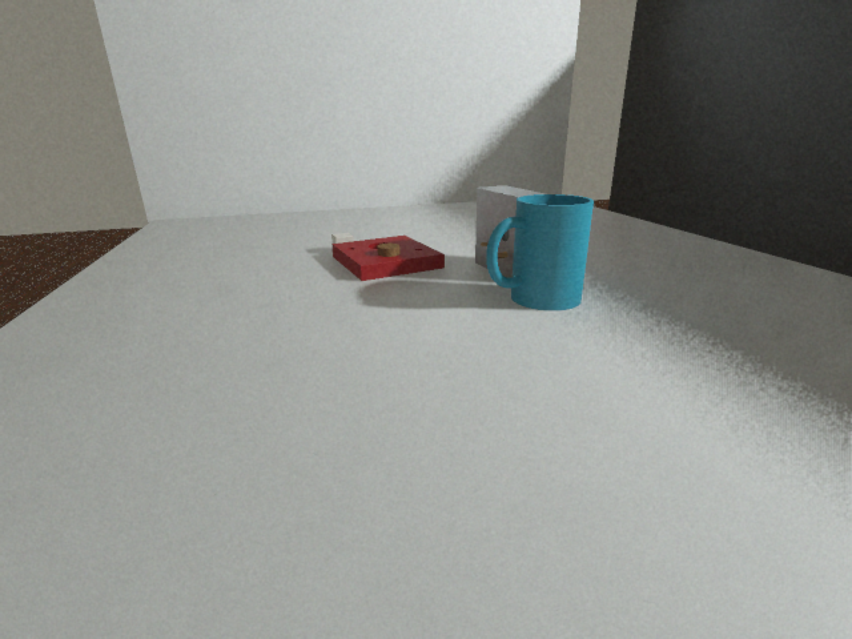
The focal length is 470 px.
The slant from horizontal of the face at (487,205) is 90 degrees.
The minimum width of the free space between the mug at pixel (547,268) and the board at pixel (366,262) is 11.2 centimeters.
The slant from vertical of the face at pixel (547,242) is 0 degrees.
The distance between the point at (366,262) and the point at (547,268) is 20.9 centimeters.
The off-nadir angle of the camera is 67 degrees.
